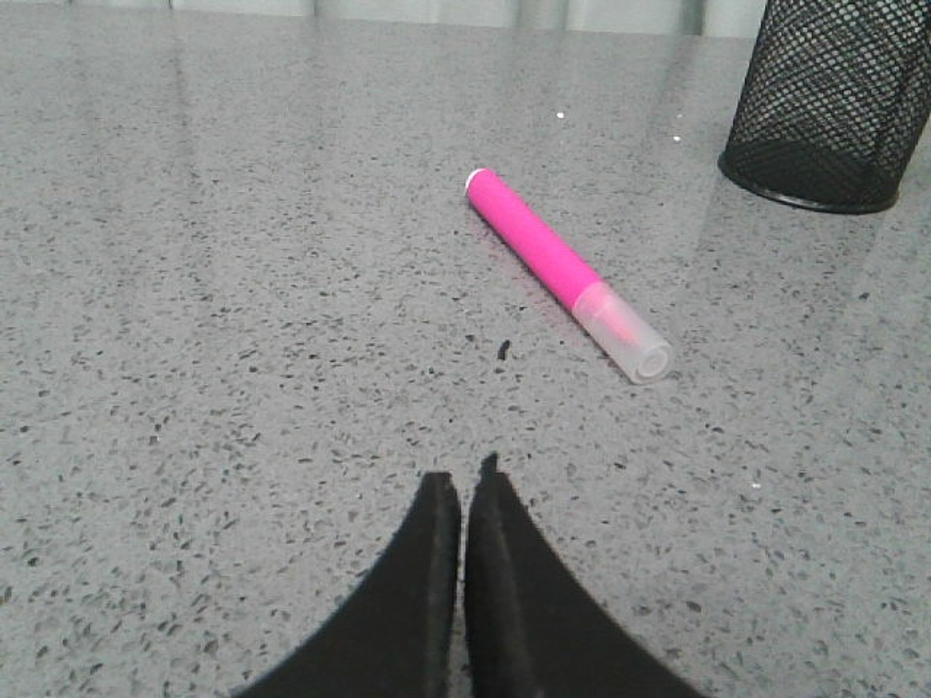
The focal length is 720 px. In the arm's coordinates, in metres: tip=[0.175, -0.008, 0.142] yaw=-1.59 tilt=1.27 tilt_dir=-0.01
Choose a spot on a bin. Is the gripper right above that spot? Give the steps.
Bin: pixel (832, 106)
Spot straight below the gripper: (461, 660)
Error right in the image ≈ 0.156 m
Error up in the image ≈ 0.225 m
Image right, in the arm's axes = (cos(yaw), sin(yaw)) = (cos(-1.59), sin(-1.59)) = (-0.019, -1.000)
Image up, in the arm's axes = (-sin(yaw), cos(yaw)) = (1.000, -0.019)
Move = error right * image right + error up * image up = 0.156 * (-0.019, -1.000) + 0.225 * (1.000, -0.019) = (0.222, -0.160) m
New position = tip + move = (0.175, -0.008) + (0.222, -0.160) = (0.397, -0.168) m
Length of the move = sqrt(0.222^2 + (-0.160)^2) = 0.274 m
Lined up (within 0.02 m)? 0.274 >= 0.02, so no
